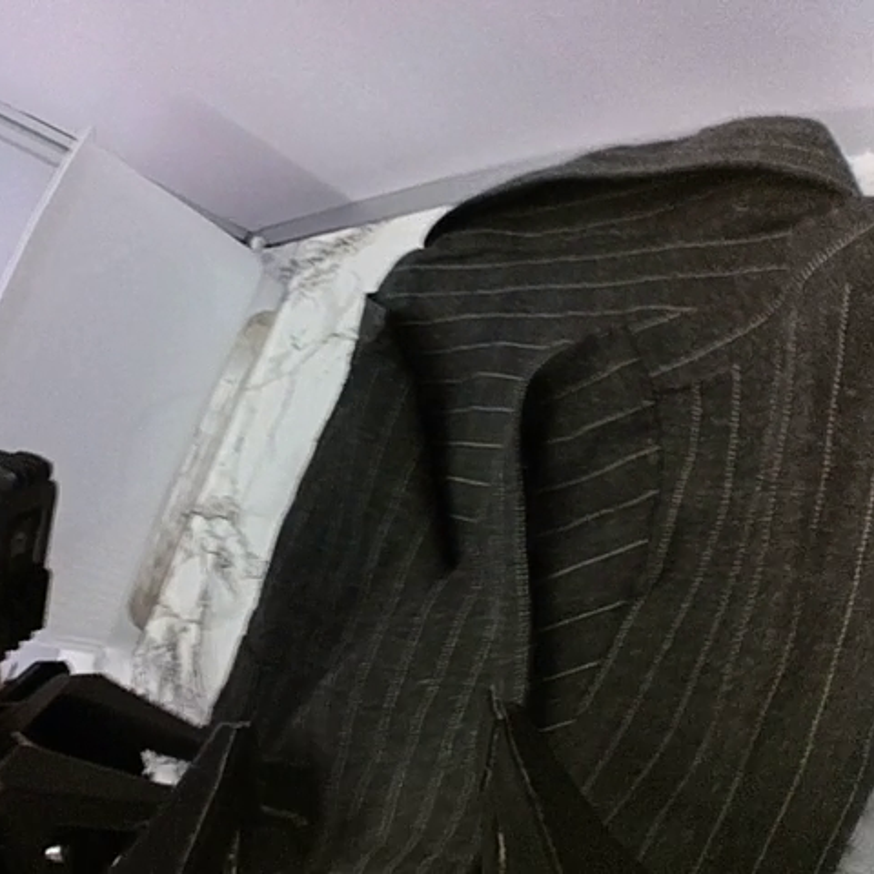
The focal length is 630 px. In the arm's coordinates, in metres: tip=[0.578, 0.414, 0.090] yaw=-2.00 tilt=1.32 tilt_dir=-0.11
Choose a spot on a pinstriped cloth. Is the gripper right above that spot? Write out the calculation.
Pinstriped cloth: at (621, 483)
Spot straight below the gripper: (553, 768)
Gap right in the image ≈ 0.035 m
Gap up in the image ≈ 0.058 m
Image right, in the arm's axes = (cos(yaw), sin(yaw)) = (cos(-2.00), sin(-2.00)) = (-0.416, -0.909)
Image up, in the arm's axes = (-sin(yaw), cos(yaw)) = (0.909, -0.416)
Move = gap right × image right + gap up × image up = 0.035 × (-0.416, -0.909) + 0.058 × (0.909, -0.416) = (0.038, -0.056) m
Target = tip + move = (0.578, 0.414) + (0.038, -0.056) = (0.616, 0.358) m
Length of the move = √(0.038² + (-0.056)²) = 0.068 m
Lined up (within 0.02 m)? 0.068 ≥ 0.02, so no
